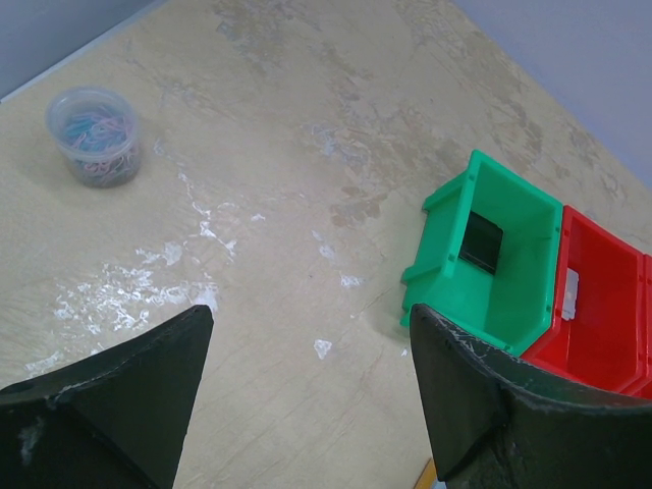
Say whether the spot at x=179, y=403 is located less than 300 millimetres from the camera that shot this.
yes

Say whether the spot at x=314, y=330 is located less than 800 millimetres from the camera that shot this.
yes

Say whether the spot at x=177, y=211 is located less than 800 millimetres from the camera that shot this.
yes

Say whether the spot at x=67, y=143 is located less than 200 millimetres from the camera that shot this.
no

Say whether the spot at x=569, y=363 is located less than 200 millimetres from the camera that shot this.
no

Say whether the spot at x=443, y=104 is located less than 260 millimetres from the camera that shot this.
no

